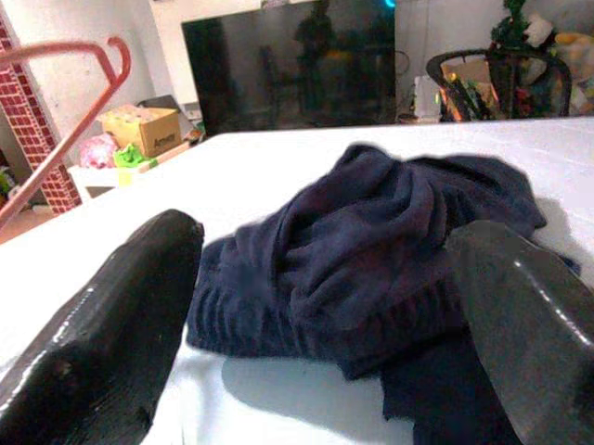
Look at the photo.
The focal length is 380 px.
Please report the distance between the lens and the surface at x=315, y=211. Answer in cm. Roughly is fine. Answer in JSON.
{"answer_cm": 16}
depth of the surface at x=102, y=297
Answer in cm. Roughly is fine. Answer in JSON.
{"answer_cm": 6}
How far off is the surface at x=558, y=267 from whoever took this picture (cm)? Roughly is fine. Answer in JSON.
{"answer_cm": 7}
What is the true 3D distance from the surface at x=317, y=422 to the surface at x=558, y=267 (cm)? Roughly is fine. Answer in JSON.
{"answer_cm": 14}
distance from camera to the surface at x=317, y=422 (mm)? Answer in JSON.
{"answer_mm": 177}
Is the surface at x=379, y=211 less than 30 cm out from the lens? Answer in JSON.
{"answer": true}
